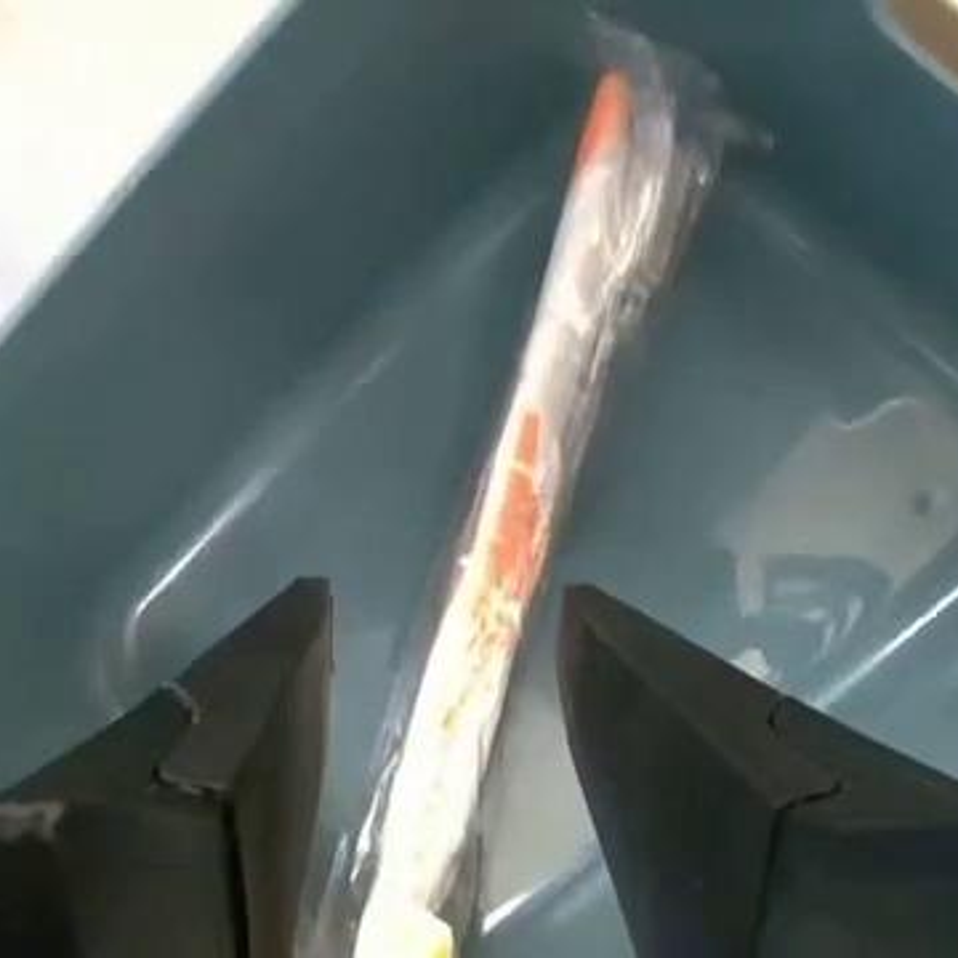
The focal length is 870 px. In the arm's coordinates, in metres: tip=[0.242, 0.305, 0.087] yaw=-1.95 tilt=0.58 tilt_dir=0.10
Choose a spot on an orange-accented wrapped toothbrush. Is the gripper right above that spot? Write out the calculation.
Orange-accented wrapped toothbrush: pixel (546, 480)
Spot straight below the gripper: (505, 633)
Gap right in the image ≈ 0.009 m
Gap up in the image ≈ 0.027 m
Image right, in the arm's axes = (cos(yaw), sin(yaw)) = (cos(-1.95), sin(-1.95)) = (-0.370, -0.929)
Image up, in the arm's axes = (-sin(yaw), cos(yaw)) = (0.929, -0.370)
Move = gap right × image right + gap up × image up = 0.009 × (-0.370, -0.929) + 0.027 × (0.929, -0.370) = (0.022, -0.018) m
Target = tip + move = (0.242, 0.305) + (0.022, -0.018) = (0.264, 0.287) m
Distance to move = √(0.022² + (-0.018)²) = 0.028 m
Lined up (within 0.02 m)? 0.028 ≥ 0.02, so no
